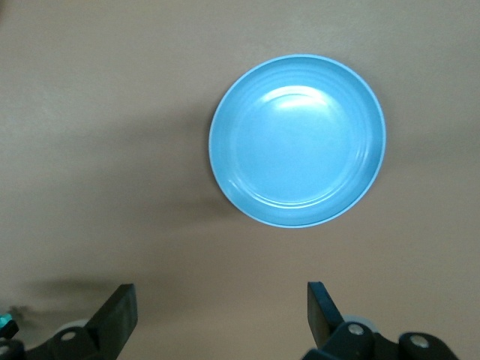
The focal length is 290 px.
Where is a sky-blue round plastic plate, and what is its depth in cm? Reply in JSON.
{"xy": [298, 141], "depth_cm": 34.4}
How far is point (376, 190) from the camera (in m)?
0.36
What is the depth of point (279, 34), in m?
0.32
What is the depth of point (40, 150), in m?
0.36
